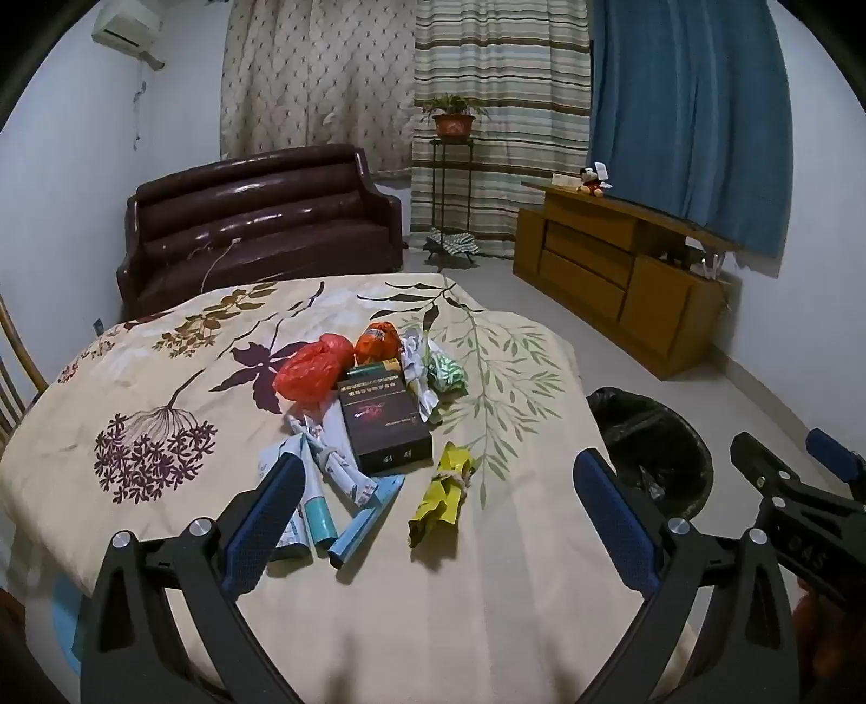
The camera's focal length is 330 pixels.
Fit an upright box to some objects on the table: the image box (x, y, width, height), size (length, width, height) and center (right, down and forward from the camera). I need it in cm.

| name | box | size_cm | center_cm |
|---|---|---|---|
| yellow crumpled wrapper | [409, 442, 64, 106] | [7.9, 2.4, 3.1] | [0.8, 8.7, 19.7] |

